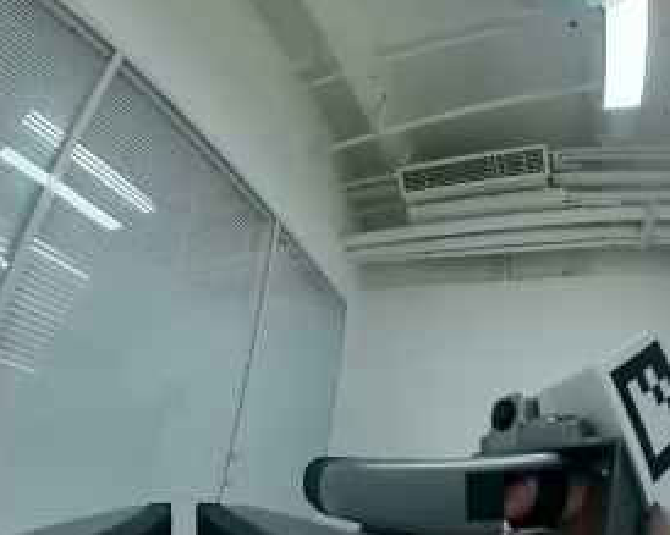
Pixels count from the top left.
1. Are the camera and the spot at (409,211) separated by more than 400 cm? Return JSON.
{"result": false}
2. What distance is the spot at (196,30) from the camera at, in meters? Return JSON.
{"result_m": 1.525}
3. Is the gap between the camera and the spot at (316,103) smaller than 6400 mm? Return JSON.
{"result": true}
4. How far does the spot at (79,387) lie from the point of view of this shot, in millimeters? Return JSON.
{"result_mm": 798}
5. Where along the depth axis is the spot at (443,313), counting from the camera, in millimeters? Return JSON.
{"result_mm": 2862}
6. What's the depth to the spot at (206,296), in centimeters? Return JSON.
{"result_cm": 137.9}
